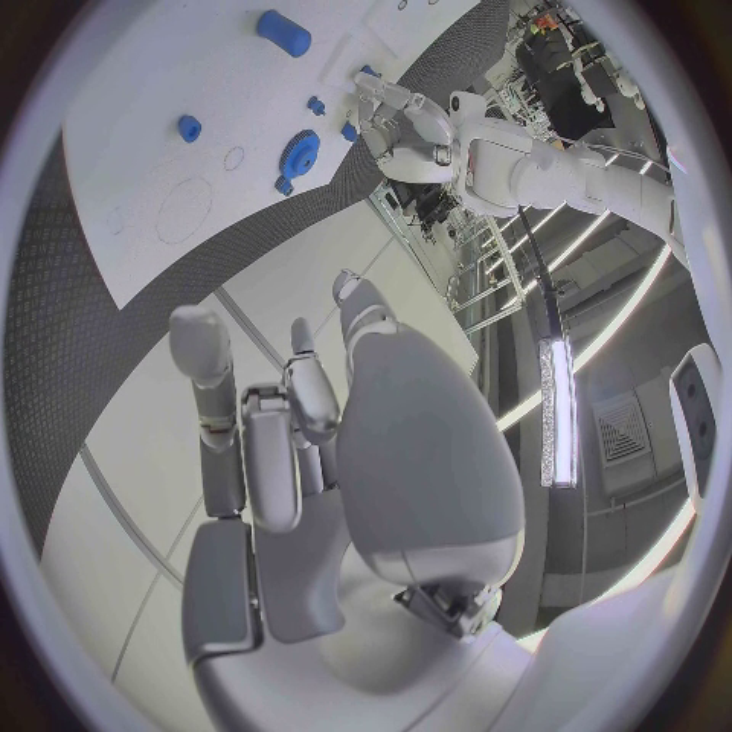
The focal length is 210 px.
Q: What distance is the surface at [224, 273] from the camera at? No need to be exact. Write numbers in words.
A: one foot
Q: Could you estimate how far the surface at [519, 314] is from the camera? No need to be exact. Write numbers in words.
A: nine feet
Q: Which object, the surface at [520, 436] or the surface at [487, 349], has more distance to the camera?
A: the surface at [487, 349]
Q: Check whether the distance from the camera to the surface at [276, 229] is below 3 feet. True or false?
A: true
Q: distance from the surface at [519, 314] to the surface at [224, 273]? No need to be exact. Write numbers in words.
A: twelve feet
